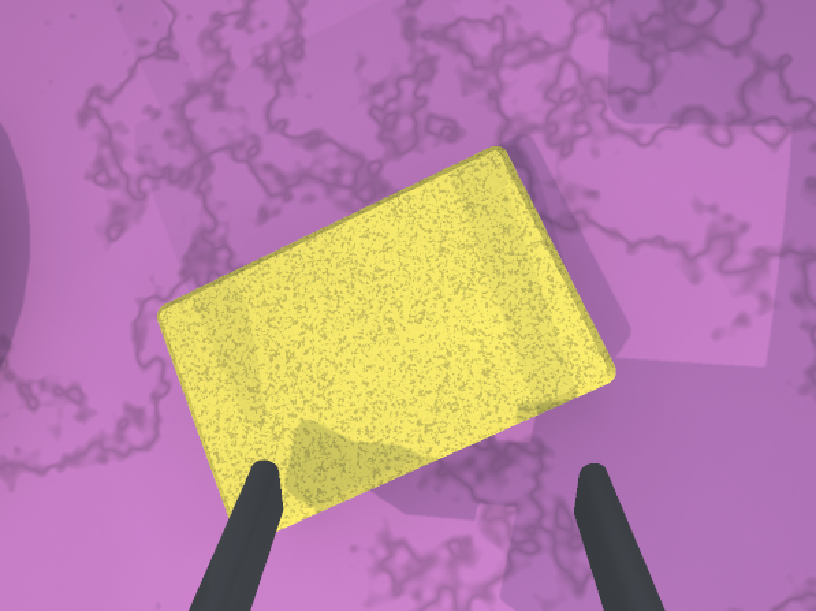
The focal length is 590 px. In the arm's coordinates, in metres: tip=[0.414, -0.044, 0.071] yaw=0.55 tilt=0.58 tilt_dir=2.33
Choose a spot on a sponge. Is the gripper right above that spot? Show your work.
Sponge: at (384, 339)
Going straight down, the gripper lands at: (445, 473)
Offset right in the picture ≈ -0.012 m
Offset up in the picture ≈ 0.033 m
Picture right, in the arm's axes = (cos(yaw), sin(yaw)) = (cos(0.55), sin(0.55)) = (0.853, 0.523)
Picture up, in the arm's axes = (-sin(yaw), cos(yaw)) = (-0.523, 0.853)
Move = offset right × picture right + offset up × picture up = -0.012 × (0.853, 0.523) + 0.033 × (-0.523, 0.853) = (-0.027, 0.022) m
Target = tip + move = (0.414, -0.044) + (-0.027, 0.022) = (0.387, -0.022) m
Length of the move = √((-0.027)² + 0.022²) = 0.035 m
Lined up (within 0.02 m)? 0.035 ≥ 0.02, so no
